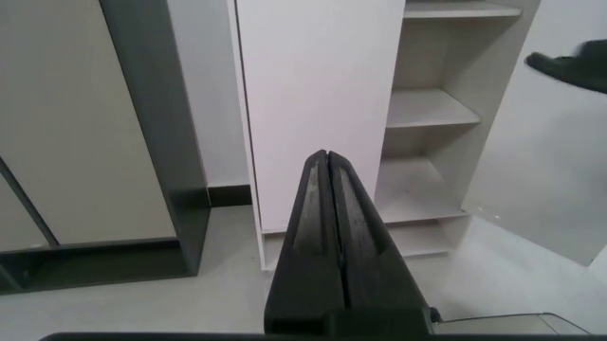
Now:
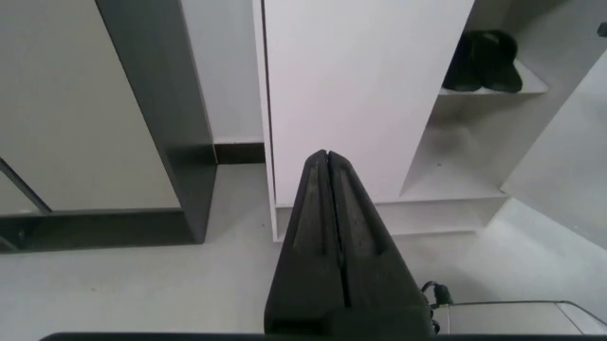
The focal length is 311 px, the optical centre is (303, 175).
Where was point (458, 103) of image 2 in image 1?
[420, 140]
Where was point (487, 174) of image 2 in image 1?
[449, 197]
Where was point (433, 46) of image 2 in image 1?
[375, 86]
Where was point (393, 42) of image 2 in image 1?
[343, 84]
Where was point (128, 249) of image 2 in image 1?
[125, 284]
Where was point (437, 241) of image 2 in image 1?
[415, 263]
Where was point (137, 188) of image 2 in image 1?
[138, 218]
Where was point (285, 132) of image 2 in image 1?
[266, 160]
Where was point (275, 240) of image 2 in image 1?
[263, 268]
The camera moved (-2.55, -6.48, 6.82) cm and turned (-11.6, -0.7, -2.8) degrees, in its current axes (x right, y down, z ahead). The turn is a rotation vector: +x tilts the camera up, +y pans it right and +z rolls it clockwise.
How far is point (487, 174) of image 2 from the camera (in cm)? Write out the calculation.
In image 1: (449, 197)
Lens distortion: small
Corrected for the turn = (449, 197) rotated by (11.6, 0.7, 2.8) degrees = (455, 141)
Shift in y = 141 − 174 = -33 px
Pixels from centre = 141 − 175 = -34 px
Depth = (focal length × move down − pixels from centre × move ahead) / shift = (311 × (-6.48) − (-34) × 6.82) / (-33) = (-2015.28 − (-231.88)) / (-33) = -1783.4 / (-33) = 54.0 cm
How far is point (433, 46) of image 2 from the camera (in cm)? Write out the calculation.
In image 1: (375, 86)
Lens distortion: small
Corrected for the turn = (375, 86) rotated by (11.6, 0.7, 2.8) degrees = (391, 16)
Shift in x = 391 − 433 = -42 px
Pixels from centre = 391 − 303 = 88 px
Depth = (focal length × move right − pixels from centre × move ahead) / shift = (311 × (-2.55) − 88 × 6.82) / (-42) = (-793.05 − 600.16) / (-42) = -1393.21 / (-42) = 33.2 cm
